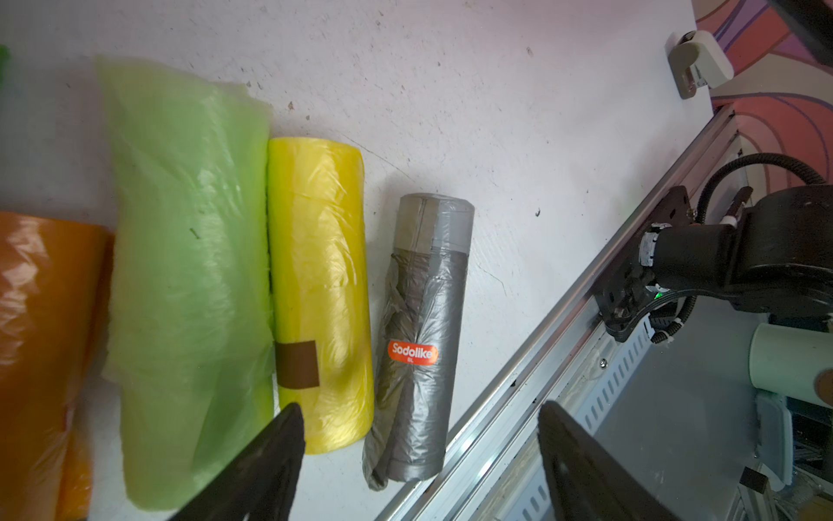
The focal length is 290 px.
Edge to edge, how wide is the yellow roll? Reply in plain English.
That'd be about 4.1 centimetres.
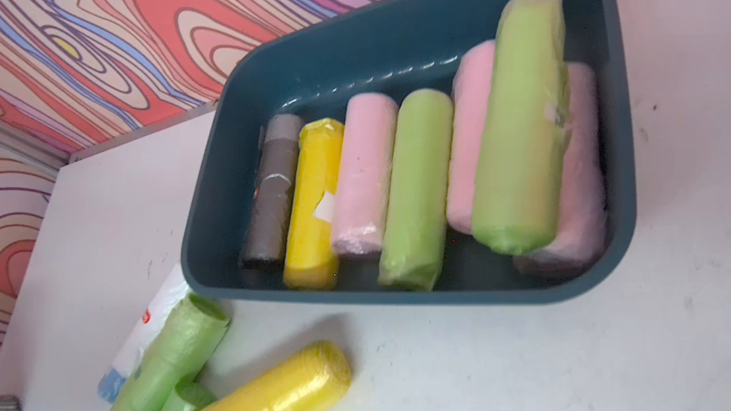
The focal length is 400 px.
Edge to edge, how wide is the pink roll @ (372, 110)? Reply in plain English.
That'd be about 4.3 centimetres.
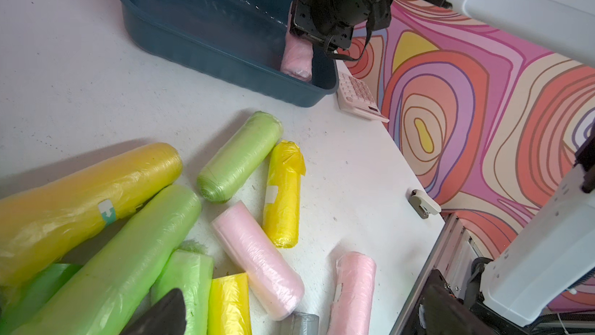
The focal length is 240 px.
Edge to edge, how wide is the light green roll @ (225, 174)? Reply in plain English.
That'd be about 4.9 centimetres.
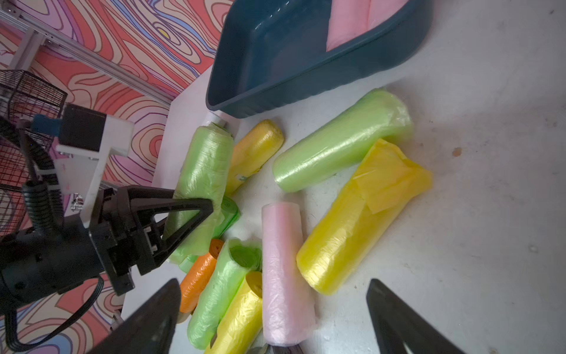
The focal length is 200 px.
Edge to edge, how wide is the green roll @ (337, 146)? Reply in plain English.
That'd be about 5.1 centimetres.
